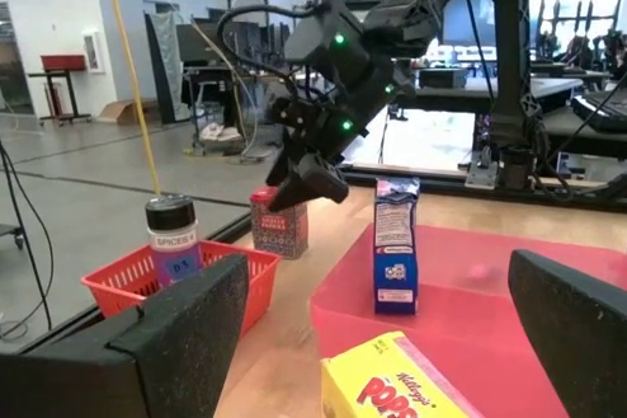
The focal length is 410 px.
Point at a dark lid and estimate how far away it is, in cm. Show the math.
Position in the image: (170, 209)
Edges: (146, 212), (194, 212)
Apparent span = 194 - 146 = 48 px
True span ≈ 4.2 cm
Distance = focal length * true span / apparent span = 410 * 4.2 / 48 = 35.9 cm
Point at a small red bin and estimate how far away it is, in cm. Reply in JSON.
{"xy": [122, 273], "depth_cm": 40.1}
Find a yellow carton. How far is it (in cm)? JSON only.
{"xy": [381, 380], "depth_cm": 15.9}
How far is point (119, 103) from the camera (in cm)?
580.6
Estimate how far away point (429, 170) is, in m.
0.823
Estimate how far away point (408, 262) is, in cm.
38.2
